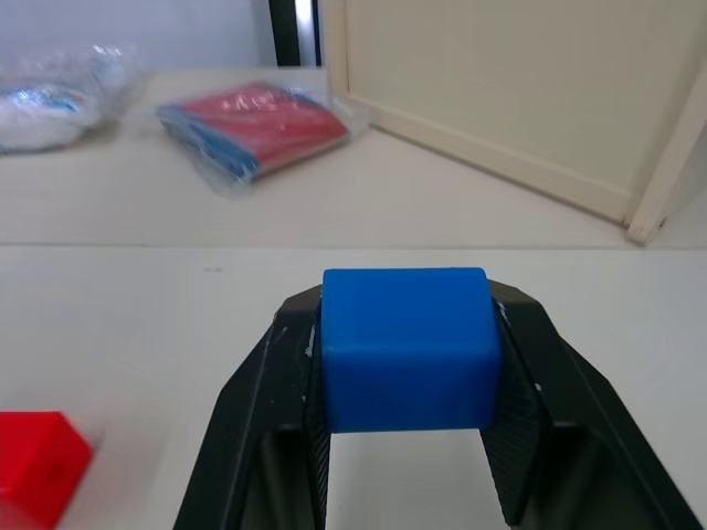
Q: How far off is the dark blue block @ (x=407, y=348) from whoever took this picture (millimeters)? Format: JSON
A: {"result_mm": 67}
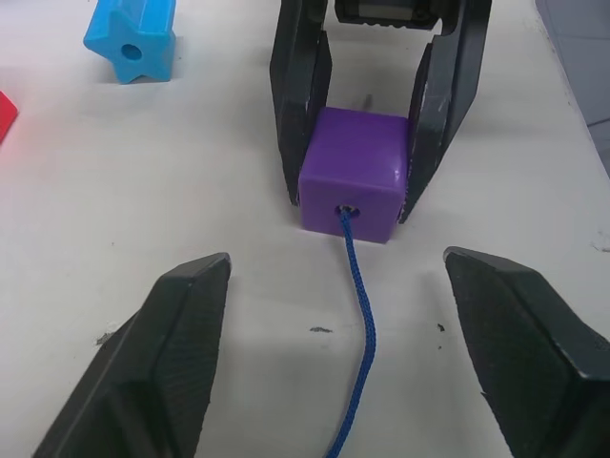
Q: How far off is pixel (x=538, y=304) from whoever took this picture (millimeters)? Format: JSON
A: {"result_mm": 64}
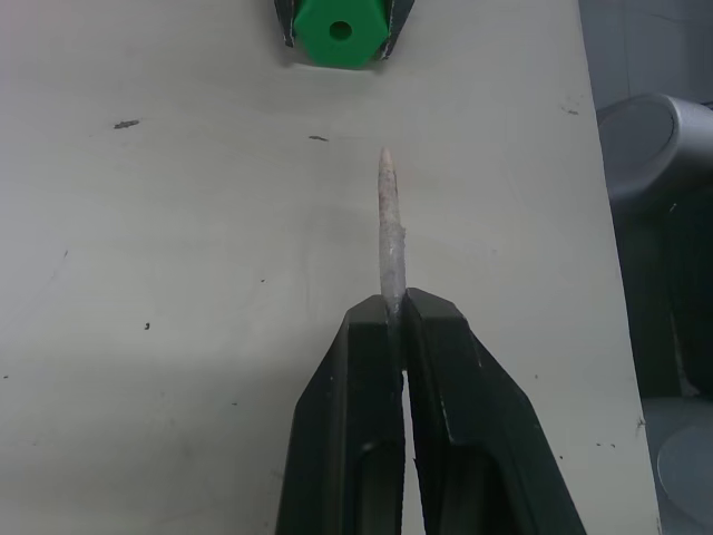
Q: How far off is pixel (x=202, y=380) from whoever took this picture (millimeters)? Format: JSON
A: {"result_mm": 112}
